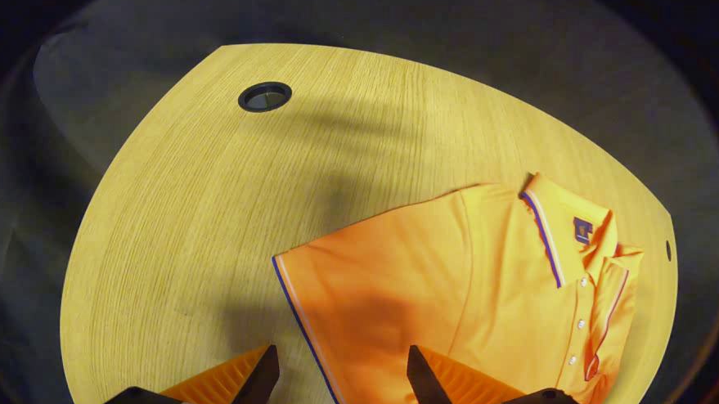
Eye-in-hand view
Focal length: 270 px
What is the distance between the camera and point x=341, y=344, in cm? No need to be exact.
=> It's 15 centimetres away.
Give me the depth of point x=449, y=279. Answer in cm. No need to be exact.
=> Estimated at 18 centimetres.
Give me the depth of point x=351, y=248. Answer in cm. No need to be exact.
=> Looks like 18 centimetres.
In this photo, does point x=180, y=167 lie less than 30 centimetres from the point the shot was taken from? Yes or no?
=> yes
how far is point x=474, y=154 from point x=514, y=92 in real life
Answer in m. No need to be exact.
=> I get 0.19 metres.
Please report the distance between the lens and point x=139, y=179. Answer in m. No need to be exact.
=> I'd estimate 0.18 metres.
